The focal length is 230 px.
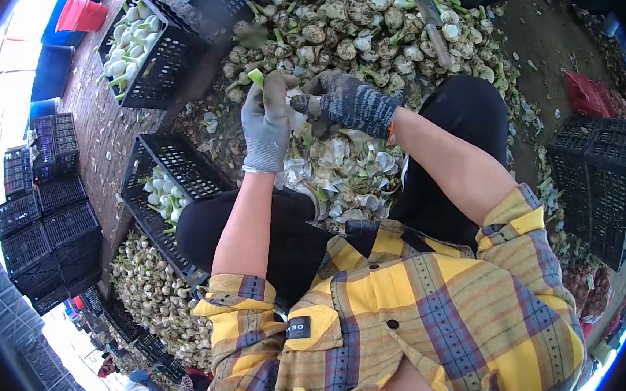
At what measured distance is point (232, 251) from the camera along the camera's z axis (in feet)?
0.913

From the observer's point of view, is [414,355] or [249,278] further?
[249,278]

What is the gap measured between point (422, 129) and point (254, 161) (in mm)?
200

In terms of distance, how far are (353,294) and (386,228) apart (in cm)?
17.6

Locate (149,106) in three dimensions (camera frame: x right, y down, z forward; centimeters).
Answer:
(-61.3, -32.9, 63.4)

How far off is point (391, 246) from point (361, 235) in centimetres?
18.3

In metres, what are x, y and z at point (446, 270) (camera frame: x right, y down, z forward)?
(0.138, 0.079, 0.195)

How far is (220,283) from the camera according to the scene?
25.9cm

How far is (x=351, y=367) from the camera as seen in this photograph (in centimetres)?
16.7

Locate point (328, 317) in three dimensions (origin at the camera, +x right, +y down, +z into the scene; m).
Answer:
(0.017, 0.131, 0.216)

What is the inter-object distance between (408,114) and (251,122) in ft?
0.601

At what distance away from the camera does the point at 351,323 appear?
213mm

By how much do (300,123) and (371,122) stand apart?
0.099 metres

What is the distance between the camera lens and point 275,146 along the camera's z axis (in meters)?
0.259

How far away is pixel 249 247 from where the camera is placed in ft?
0.924

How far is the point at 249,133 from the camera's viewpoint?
0.856 ft

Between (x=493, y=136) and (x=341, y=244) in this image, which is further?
(x=341, y=244)

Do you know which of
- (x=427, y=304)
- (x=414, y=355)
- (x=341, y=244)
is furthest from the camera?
(x=341, y=244)

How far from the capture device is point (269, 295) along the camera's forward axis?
29.3cm

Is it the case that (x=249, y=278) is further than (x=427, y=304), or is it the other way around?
(x=249, y=278)

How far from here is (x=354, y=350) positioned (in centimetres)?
18.5

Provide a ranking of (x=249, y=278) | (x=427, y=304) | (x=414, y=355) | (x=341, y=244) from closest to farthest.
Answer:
(x=414, y=355), (x=427, y=304), (x=249, y=278), (x=341, y=244)

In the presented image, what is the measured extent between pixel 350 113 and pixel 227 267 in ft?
0.805
